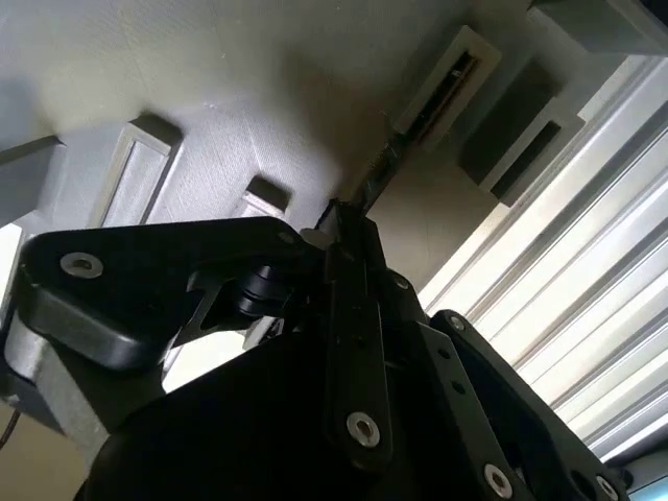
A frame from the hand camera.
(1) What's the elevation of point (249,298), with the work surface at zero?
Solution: 6.9 cm
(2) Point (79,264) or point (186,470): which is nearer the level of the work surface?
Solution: point (79,264)
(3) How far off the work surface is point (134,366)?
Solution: 10.6 cm
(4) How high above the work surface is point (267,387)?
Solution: 10.3 cm
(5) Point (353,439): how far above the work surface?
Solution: 11.5 cm
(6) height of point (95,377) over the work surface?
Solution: 10.8 cm
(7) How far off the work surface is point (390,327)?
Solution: 7.3 cm
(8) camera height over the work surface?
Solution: 15.6 cm
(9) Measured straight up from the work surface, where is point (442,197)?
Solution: 0.0 cm
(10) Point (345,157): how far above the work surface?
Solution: 0.0 cm
